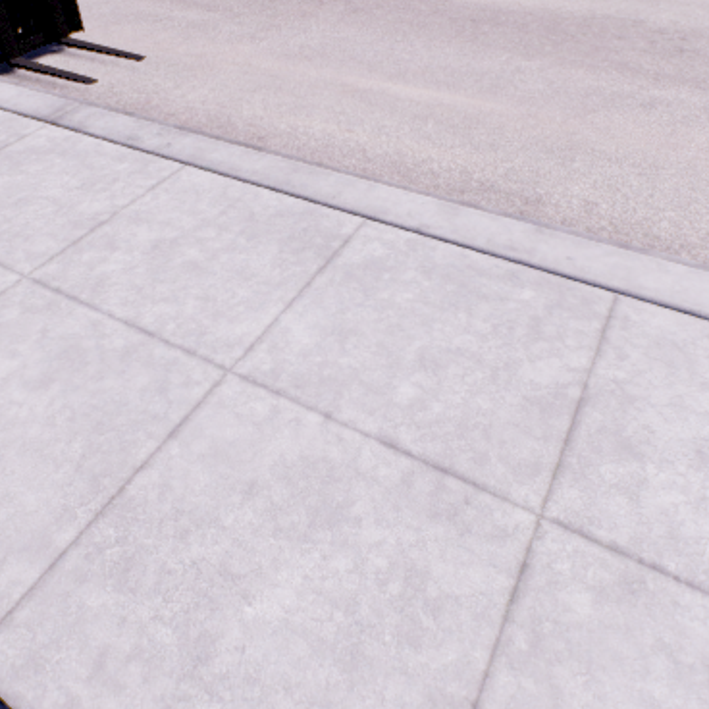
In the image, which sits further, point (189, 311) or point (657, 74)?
point (657, 74)

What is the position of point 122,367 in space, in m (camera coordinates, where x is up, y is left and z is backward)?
(-0.05, 0.97, -2.50)

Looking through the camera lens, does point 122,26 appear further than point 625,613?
Yes

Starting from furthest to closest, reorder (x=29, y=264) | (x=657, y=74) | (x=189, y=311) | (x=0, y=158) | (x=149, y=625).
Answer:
(x=657, y=74), (x=0, y=158), (x=29, y=264), (x=189, y=311), (x=149, y=625)

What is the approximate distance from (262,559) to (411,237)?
5.90ft

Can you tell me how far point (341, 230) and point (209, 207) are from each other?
30.6 inches

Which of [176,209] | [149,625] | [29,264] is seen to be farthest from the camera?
[176,209]

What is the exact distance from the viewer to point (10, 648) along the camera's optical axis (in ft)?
5.81

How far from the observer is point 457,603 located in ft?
6.33

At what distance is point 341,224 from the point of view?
3.23 m

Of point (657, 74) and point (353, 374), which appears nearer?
point (353, 374)

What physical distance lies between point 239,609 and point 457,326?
56.7 inches

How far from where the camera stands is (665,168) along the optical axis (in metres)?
4.18

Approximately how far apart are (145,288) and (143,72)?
3.51m

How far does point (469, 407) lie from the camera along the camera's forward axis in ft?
7.95

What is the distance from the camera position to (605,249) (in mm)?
3081

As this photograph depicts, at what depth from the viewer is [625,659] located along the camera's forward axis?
6.09 feet

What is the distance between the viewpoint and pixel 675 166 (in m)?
4.20

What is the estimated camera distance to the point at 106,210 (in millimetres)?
3280

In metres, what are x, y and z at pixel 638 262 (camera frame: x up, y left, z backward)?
(0.45, -1.32, -3.01)

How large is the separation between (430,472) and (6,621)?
1395 millimetres

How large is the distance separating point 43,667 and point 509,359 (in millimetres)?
1921

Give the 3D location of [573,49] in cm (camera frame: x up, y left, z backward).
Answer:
(286, -201, -568)
